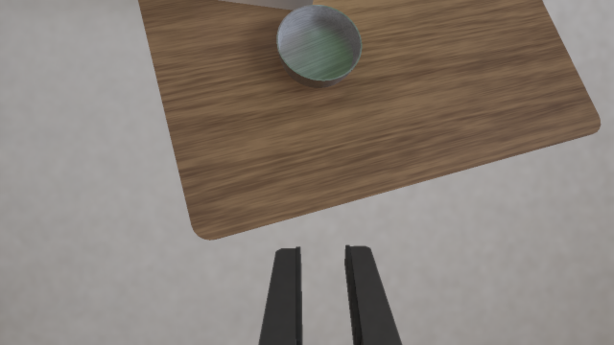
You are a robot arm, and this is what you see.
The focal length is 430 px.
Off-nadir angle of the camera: 17 deg
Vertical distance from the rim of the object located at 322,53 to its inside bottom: 0.013 metres
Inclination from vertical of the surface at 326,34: 90 deg
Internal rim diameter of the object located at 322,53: 0.054 metres
